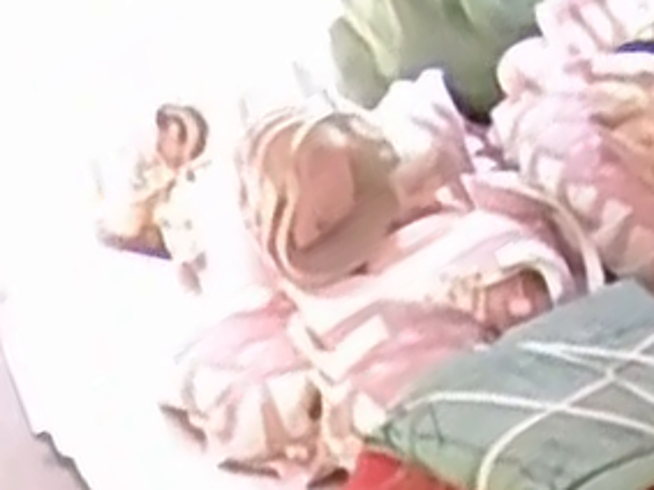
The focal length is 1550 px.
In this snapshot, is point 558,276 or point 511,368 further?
point 558,276

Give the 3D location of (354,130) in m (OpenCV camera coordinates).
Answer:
(0.030, -0.121, 1.653)

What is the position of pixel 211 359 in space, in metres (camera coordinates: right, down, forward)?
(-0.122, 0.123, 1.690)

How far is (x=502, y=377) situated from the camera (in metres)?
1.242

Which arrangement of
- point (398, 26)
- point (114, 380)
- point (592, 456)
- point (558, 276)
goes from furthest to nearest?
point (398, 26) > point (114, 380) > point (558, 276) > point (592, 456)

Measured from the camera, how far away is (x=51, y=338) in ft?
6.336

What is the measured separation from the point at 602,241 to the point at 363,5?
28.89 inches

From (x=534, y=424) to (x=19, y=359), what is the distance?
900mm

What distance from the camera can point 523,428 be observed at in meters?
1.173

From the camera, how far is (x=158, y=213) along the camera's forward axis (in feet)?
6.833

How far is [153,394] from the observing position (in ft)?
5.876

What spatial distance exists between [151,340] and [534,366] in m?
0.726

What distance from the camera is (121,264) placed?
204.2 cm

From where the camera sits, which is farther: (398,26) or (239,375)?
(398,26)

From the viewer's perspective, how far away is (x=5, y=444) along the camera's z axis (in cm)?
174.7

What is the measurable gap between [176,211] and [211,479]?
494 mm

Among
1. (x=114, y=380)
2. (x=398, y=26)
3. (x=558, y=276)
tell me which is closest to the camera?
(x=558, y=276)

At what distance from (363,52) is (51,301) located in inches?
26.15

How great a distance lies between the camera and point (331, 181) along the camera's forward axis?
66.31 inches

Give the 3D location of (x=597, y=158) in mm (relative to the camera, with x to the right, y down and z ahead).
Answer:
(302, -98, 1720)

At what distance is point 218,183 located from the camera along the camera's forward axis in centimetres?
200.5

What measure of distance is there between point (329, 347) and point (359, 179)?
9.05 inches

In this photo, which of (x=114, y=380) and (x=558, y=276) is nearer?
(x=558, y=276)
